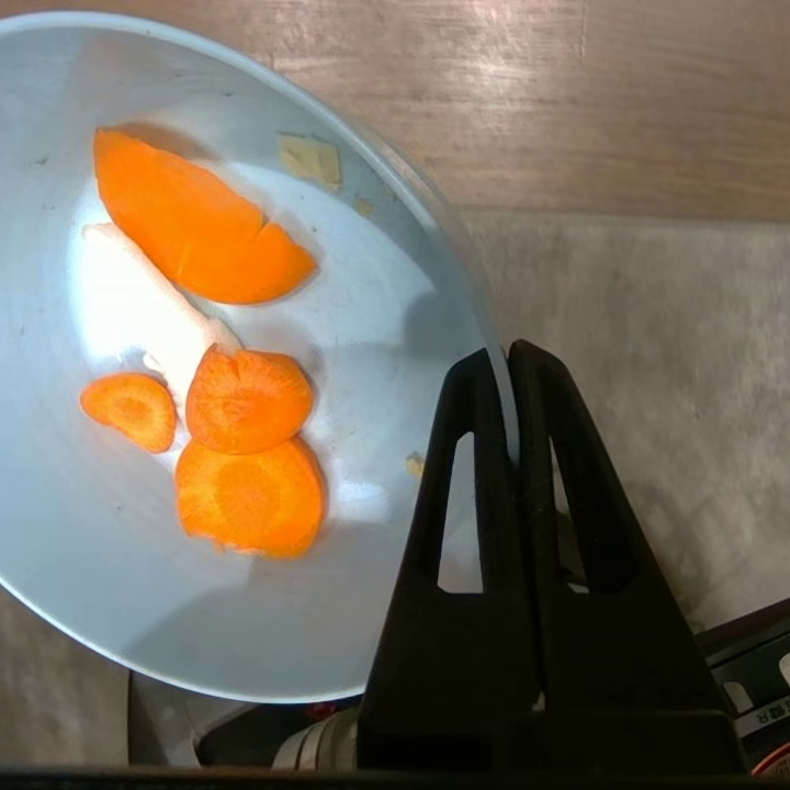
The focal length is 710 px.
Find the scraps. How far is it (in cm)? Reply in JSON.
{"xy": [226, 428], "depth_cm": 14.3}
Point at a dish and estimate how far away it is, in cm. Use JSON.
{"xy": [6, 363], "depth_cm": 14.3}
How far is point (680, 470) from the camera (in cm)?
80.3
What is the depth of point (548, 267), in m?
0.745
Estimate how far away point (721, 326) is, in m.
0.754
